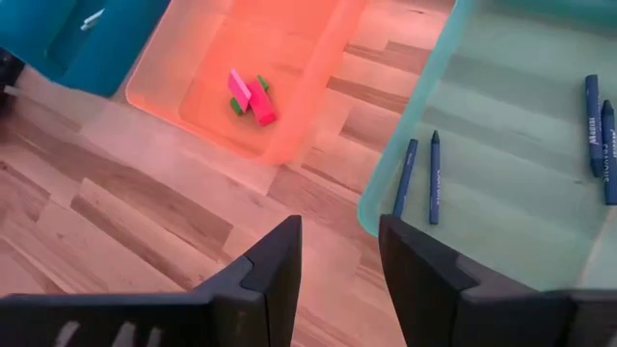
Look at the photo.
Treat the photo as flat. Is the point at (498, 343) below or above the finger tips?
Below.
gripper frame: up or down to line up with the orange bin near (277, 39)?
Up.
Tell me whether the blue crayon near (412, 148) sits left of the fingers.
No.
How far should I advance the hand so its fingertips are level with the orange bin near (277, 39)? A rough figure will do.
30 cm.
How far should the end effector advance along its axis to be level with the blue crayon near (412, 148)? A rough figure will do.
19 cm.
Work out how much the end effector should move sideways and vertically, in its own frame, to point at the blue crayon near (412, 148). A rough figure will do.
8 cm right, then 3 cm down.
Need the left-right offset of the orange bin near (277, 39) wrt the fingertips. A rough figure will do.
6 cm left.
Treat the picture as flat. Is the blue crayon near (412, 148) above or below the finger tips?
Above.
